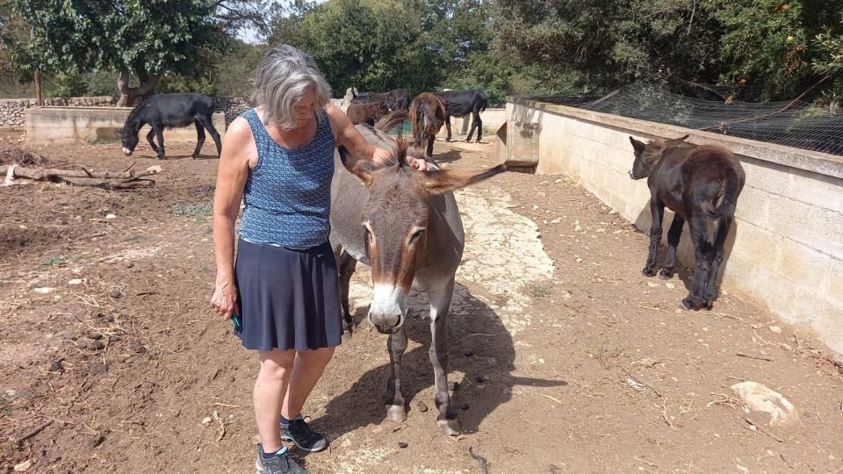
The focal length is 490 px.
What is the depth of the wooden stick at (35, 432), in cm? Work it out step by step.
Endpoints: (15, 444), (53, 418)
Actual span ≈ 26.2 cm
Span in the image = √((53 − 15)² + (444 − 418)²) = 46 px
Depth = focal length × actual span / span in the image = 490 × 26.2 / 46 = 279.1 cm
